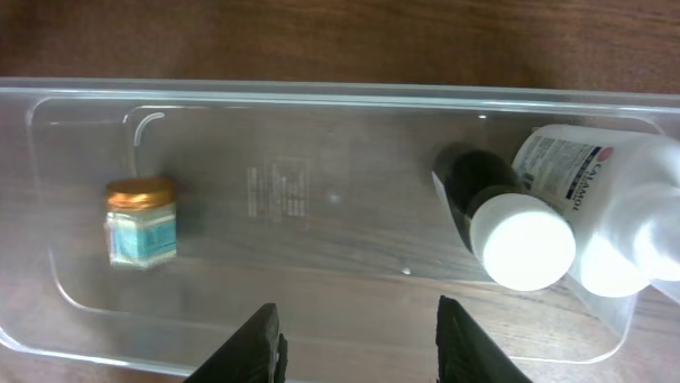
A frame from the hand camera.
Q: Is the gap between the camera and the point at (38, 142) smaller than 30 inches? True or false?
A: True.
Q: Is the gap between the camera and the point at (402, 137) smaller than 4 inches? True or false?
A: False.
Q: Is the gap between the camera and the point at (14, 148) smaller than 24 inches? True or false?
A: True.
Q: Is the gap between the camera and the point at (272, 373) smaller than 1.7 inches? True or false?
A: False.
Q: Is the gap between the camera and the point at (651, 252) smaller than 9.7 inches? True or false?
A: True.
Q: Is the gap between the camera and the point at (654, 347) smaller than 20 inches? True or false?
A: True.
